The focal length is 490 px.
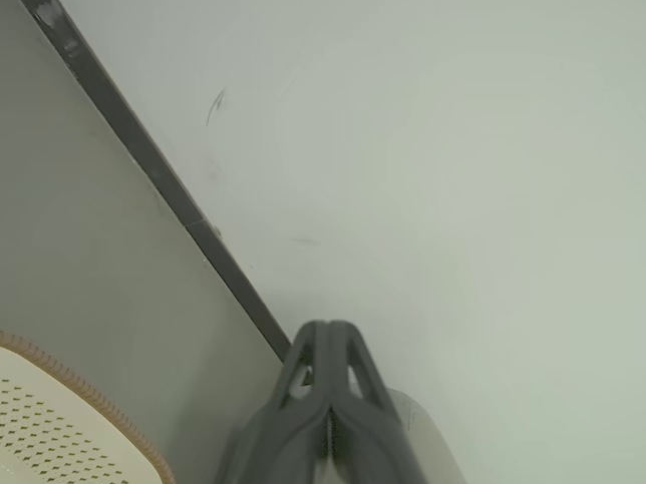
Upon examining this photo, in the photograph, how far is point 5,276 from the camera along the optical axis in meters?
0.611

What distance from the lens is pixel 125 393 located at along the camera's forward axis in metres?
0.698

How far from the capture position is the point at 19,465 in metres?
0.465

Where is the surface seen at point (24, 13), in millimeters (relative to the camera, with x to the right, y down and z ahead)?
(-441, -338, 762)

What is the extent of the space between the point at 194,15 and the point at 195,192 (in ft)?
0.896

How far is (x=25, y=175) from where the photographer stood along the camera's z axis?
68.4cm

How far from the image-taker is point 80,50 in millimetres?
769

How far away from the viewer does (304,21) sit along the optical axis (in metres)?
0.706

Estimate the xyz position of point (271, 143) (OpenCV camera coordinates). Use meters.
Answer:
(-0.080, -0.153, 0.800)

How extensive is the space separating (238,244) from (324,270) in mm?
164

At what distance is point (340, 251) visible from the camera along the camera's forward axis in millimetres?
860

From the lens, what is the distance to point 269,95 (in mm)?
762

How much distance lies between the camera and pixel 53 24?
2.469 ft

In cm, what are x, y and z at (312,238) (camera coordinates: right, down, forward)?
(-1.7, -0.3, 86.9)

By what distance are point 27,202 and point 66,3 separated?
0.965 feet
